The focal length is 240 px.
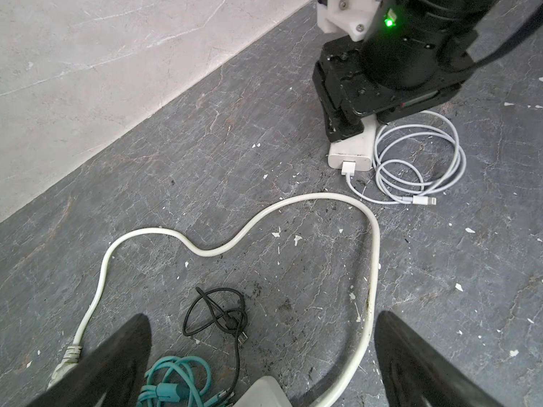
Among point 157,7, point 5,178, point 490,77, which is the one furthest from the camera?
point 5,178

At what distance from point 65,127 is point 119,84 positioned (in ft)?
0.388

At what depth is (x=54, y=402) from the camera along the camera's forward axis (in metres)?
0.052

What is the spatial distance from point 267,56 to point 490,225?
1.271ft

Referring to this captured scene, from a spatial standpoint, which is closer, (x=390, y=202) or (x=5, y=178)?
(x=390, y=202)

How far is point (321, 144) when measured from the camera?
309mm

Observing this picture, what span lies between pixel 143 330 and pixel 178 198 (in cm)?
26.4

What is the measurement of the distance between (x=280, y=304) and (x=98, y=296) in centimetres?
22.6

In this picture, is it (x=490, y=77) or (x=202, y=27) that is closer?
(x=490, y=77)

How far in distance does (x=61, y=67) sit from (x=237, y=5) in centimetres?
30.8

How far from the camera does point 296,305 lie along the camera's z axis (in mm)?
237

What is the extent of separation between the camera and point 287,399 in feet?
0.664

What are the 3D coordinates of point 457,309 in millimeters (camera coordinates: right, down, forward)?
(150, 80, 205)

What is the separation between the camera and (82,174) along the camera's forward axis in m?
0.414

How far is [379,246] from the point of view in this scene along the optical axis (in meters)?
0.240

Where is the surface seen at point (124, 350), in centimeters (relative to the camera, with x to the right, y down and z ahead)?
(-4.5, 4.2, 7.5)

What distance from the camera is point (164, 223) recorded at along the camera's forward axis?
32.0cm

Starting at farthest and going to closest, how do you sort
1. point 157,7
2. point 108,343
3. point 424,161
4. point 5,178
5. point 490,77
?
point 5,178 → point 157,7 → point 490,77 → point 424,161 → point 108,343

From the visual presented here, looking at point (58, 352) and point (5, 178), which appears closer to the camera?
point (58, 352)

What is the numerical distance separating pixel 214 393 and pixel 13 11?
0.489 m

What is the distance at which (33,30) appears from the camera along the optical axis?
1.017ft

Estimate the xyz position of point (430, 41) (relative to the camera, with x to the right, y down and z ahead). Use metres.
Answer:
(0.092, -0.089, 0.140)

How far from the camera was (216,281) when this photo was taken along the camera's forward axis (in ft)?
0.878
